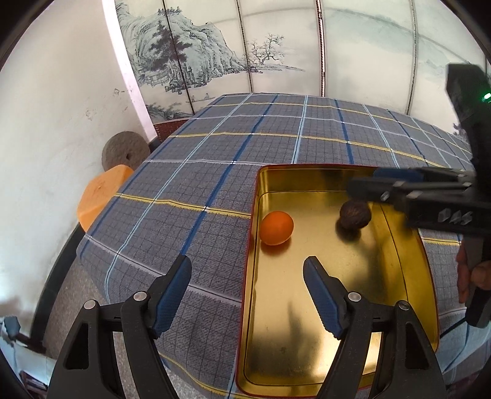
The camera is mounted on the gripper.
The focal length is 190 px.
To grasp the small orange, what opening width is needed?
Answer:
36 mm.
How far into the scene is the dark wrinkly fruit near (355, 214), counting from the camera?
Answer:
189 mm.
how far away is the small orange from the camera in this shot
Answer:
189 mm.
